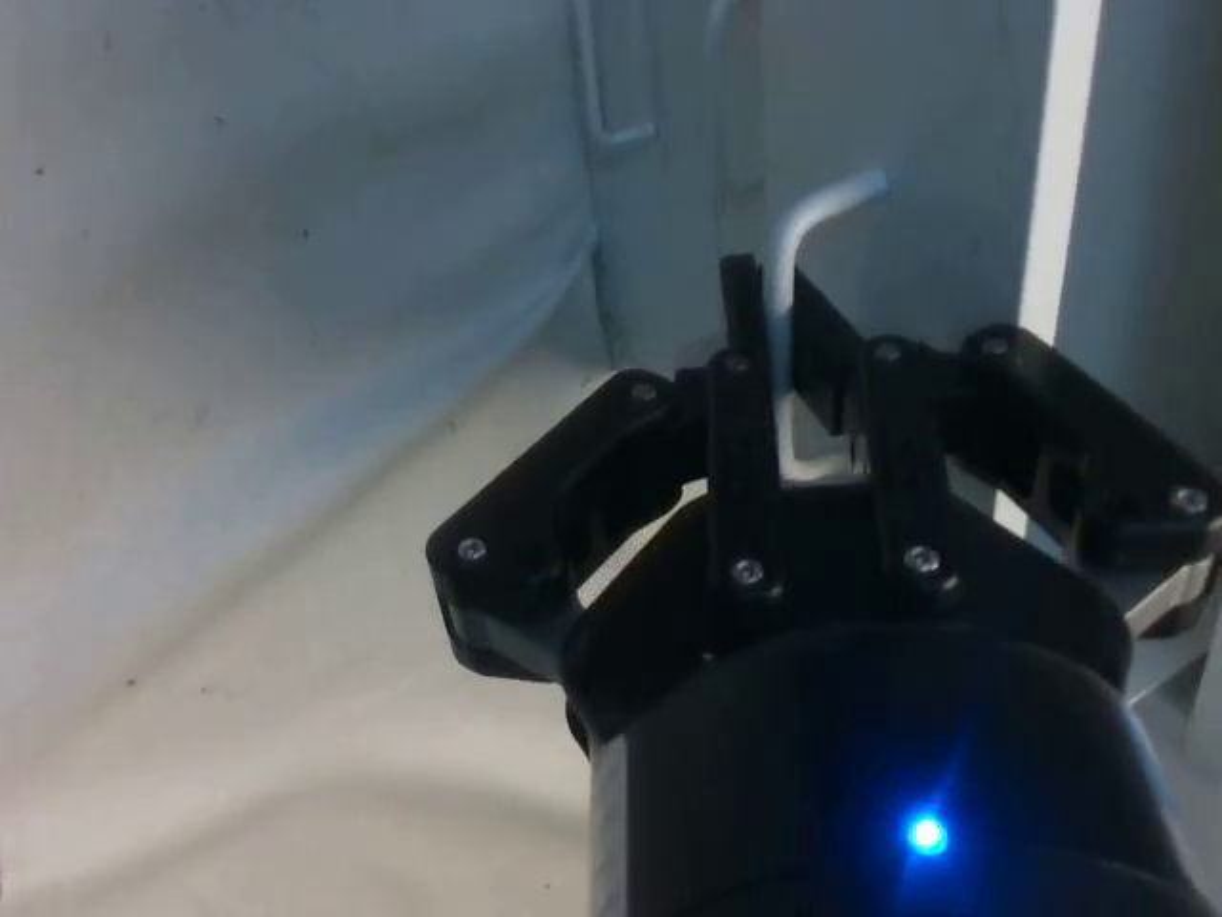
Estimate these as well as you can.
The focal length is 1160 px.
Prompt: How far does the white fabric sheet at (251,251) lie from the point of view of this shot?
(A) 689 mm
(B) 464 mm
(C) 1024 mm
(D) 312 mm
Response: B

